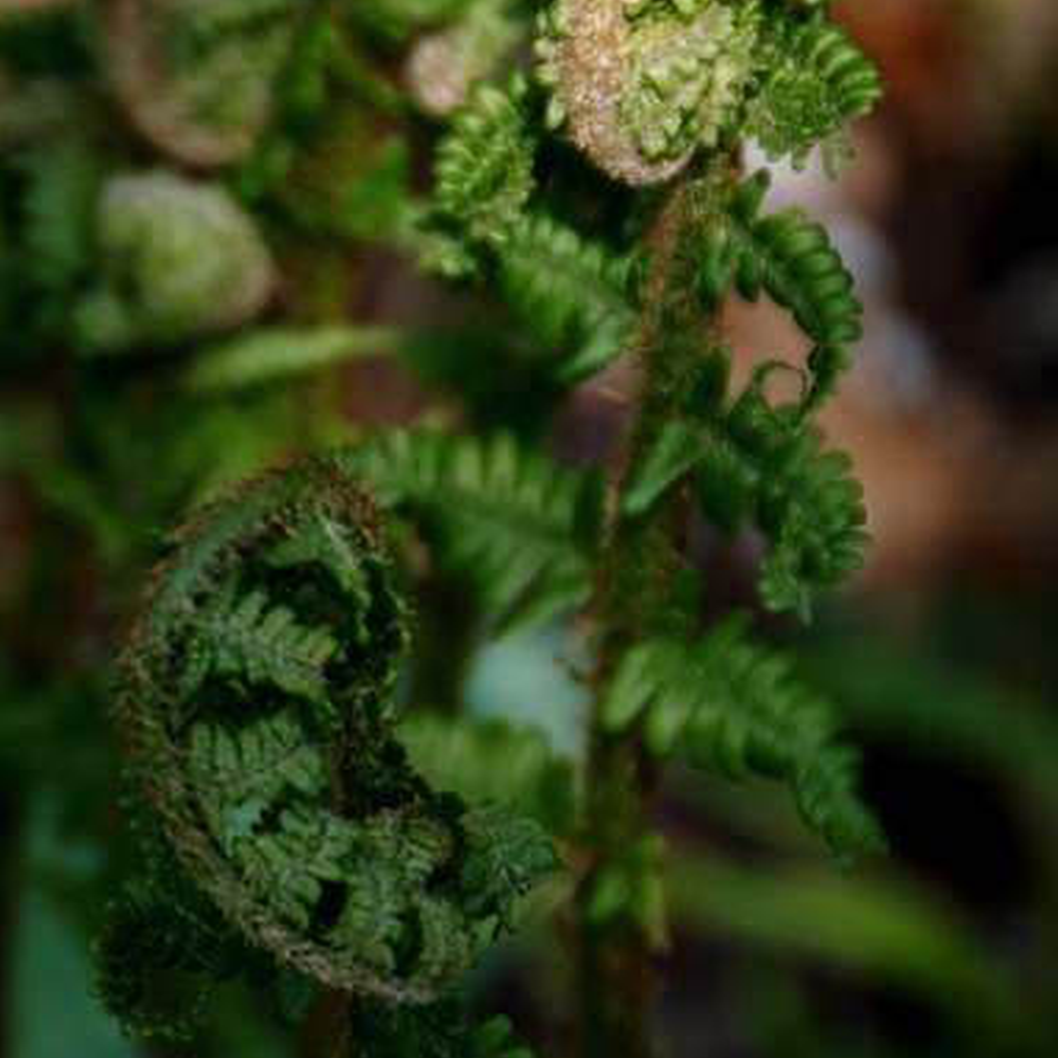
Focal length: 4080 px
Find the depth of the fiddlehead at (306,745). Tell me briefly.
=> The camera sees the fiddlehead at (306,745) at a depth of 33 cm.
